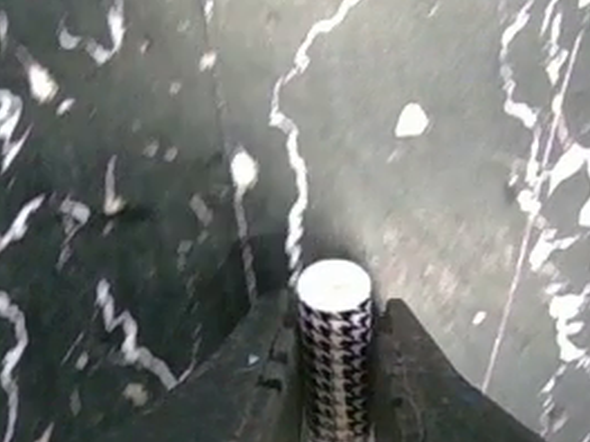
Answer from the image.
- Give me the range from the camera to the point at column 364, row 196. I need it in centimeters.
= 14.9
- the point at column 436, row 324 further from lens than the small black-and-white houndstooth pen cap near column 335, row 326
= yes
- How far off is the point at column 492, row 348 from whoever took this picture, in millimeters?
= 160
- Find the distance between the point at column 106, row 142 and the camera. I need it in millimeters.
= 139
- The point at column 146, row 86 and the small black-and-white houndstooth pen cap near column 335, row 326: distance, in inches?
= 1.7
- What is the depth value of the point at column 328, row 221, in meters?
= 0.149
